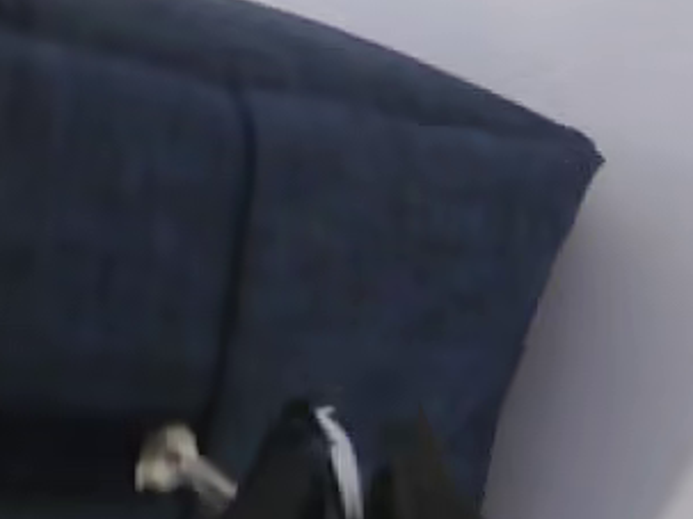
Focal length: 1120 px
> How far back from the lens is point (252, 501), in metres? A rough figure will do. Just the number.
0.10
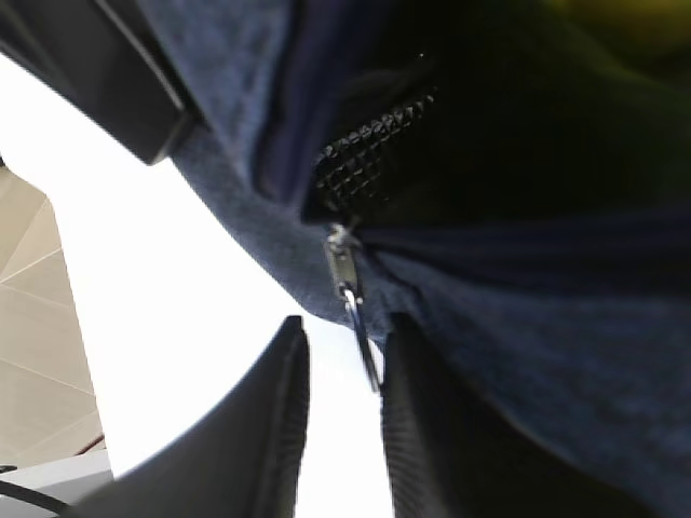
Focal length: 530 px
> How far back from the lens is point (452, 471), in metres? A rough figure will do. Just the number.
0.06
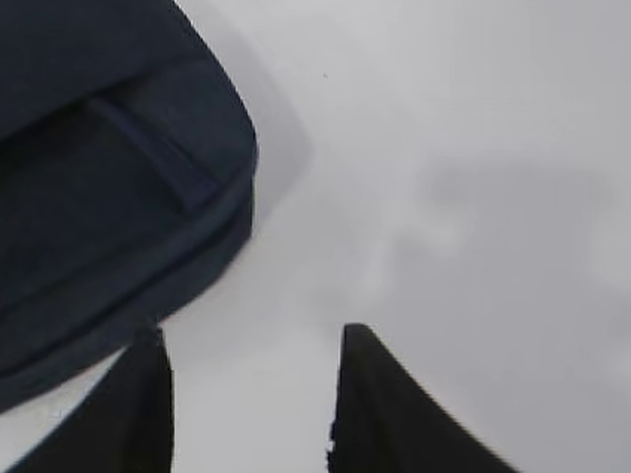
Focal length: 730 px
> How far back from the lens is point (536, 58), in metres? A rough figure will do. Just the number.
0.56
